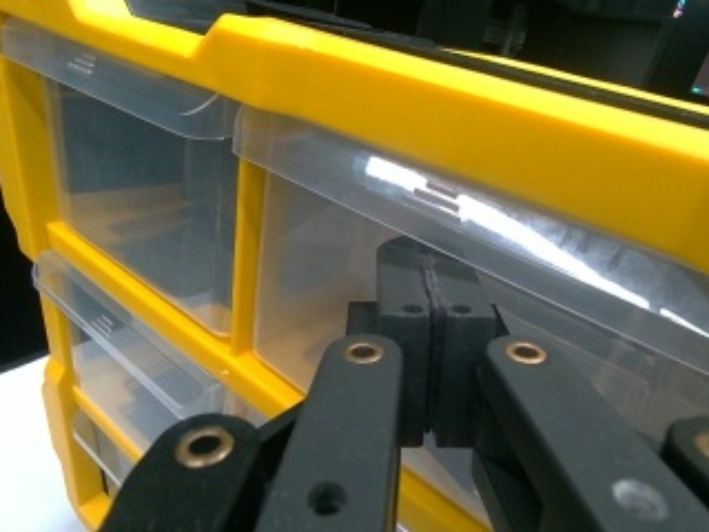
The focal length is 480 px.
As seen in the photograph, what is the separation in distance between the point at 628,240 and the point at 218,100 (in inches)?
3.77

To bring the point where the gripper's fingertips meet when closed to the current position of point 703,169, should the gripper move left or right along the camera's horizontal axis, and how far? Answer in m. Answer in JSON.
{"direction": "right", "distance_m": 0.033}

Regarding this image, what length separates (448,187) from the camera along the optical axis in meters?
0.08

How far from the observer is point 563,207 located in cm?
7.6

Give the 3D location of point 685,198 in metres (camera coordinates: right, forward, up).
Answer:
(0.046, 0.064, 0.009)

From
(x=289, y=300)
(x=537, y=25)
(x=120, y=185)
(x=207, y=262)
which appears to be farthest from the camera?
(x=537, y=25)

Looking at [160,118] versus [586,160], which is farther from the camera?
[160,118]

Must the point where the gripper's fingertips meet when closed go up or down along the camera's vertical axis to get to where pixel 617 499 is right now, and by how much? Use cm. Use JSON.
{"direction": "down", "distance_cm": 1.7}

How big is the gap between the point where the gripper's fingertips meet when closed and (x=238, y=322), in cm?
6.5

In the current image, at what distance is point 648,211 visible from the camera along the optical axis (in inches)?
2.68

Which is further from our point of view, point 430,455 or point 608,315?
point 430,455

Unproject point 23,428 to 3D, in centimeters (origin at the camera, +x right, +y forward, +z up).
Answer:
(-24.8, 37.2, -12.2)

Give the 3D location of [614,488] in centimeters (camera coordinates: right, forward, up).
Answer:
(2.7, 4.8, -2.3)

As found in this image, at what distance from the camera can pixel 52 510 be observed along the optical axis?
0.32 meters

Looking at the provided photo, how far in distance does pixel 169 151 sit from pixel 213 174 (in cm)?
2.0

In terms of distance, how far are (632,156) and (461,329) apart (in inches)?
1.44

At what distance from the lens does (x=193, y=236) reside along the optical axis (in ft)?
0.52

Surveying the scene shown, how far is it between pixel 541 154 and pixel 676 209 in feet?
0.07

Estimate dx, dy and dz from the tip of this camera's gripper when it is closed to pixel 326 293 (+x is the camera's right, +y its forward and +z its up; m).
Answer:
(-0.021, 0.006, 0.000)

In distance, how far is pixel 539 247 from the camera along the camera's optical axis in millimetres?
70

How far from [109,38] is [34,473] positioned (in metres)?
0.33

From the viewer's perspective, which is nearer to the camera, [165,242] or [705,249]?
[705,249]

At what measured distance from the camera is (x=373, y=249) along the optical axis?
100mm

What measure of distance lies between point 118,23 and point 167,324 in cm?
9.7

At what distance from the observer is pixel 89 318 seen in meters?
0.20

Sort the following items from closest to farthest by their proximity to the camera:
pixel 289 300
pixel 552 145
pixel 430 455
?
pixel 552 145 → pixel 430 455 → pixel 289 300

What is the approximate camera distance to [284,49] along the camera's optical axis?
10.0 centimetres
